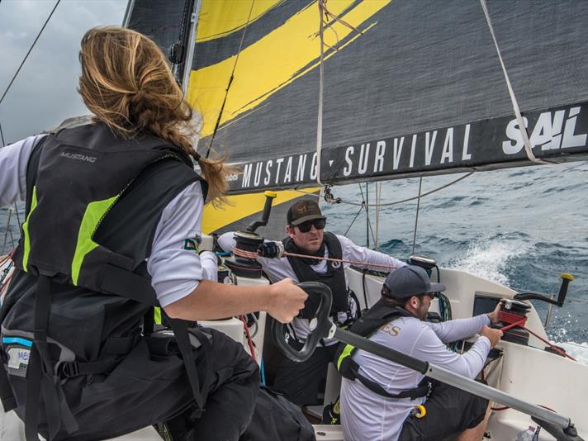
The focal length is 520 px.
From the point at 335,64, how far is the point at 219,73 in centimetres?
164

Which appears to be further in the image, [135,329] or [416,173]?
[416,173]

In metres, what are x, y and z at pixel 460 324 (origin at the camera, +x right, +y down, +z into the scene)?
(0.75, 0.46, 2.35)

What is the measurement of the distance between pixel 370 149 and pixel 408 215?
34.4 feet

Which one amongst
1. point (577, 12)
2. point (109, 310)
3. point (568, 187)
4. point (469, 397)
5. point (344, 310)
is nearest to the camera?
point (109, 310)

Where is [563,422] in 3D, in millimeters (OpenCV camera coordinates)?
(884, 662, 1728)

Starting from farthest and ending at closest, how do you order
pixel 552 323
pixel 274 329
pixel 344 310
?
pixel 552 323, pixel 344 310, pixel 274 329

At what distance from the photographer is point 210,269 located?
47.5 inches

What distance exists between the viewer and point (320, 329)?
115 centimetres

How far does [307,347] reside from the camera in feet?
3.74

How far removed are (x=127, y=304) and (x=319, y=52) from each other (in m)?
2.37

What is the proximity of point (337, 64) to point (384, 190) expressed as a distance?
9.84 metres

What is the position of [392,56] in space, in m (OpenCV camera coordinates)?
(0.44, -0.74, 2.36)

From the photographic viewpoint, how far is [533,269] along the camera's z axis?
852 centimetres

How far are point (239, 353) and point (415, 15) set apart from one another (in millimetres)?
1807

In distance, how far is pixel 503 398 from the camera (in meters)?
1.60

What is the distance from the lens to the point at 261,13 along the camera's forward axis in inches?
140

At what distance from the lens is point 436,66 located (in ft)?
7.09

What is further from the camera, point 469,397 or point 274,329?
point 469,397

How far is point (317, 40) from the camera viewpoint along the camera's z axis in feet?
9.81

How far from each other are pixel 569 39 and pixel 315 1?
1.63m

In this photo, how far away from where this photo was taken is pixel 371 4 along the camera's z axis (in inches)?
98.7

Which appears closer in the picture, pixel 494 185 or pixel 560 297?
pixel 560 297
